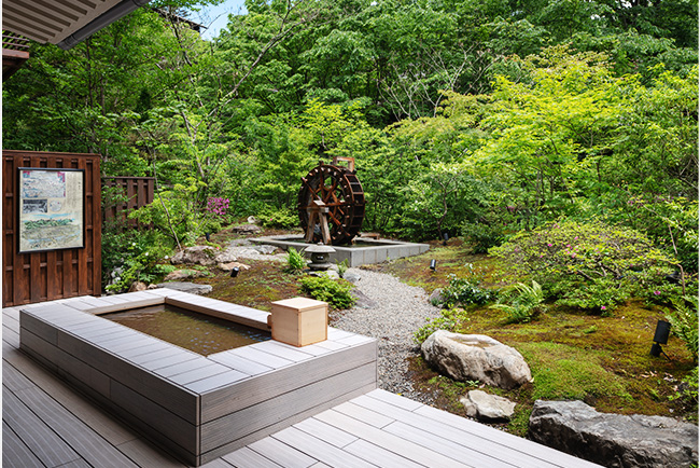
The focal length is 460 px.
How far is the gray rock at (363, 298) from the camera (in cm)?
643.2
